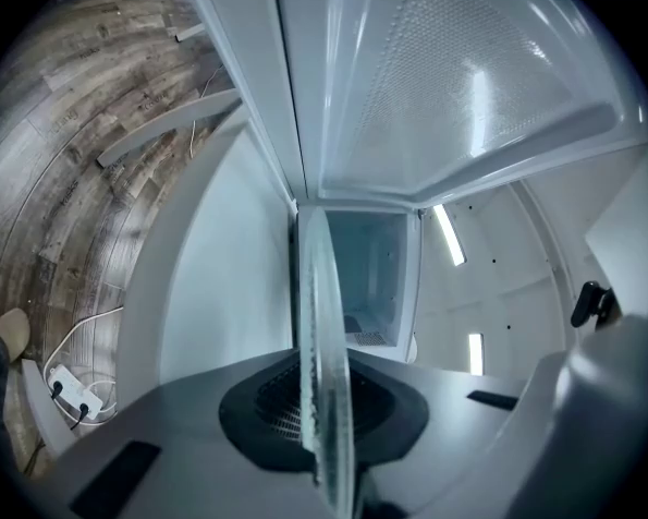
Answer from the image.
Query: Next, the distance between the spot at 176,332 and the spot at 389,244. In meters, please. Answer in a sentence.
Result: Going straight from the spot at 176,332 to the spot at 389,244 covers 0.417 meters.
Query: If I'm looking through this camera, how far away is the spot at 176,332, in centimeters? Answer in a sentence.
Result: The z-distance from the camera to the spot at 176,332 is 4.7 centimeters.
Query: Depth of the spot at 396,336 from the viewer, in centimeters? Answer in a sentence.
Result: The range from the camera to the spot at 396,336 is 31.5 centimeters.
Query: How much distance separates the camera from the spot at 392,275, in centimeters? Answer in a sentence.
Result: The camera is separated from the spot at 392,275 by 39.4 centimeters.
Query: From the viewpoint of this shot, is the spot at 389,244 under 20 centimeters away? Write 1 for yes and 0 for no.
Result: 0
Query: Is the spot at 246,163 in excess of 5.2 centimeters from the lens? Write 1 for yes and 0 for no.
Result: 1
